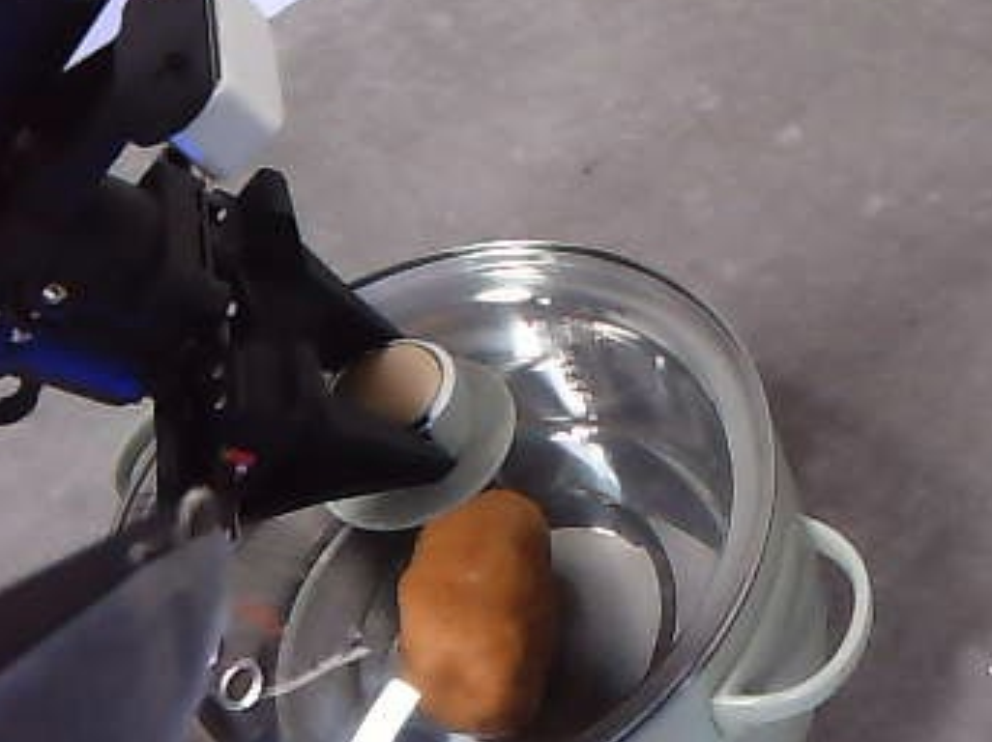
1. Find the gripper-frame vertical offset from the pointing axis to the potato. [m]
0.202 m down.
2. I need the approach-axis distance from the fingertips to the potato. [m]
0.272 m.
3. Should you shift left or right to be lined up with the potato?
Left.
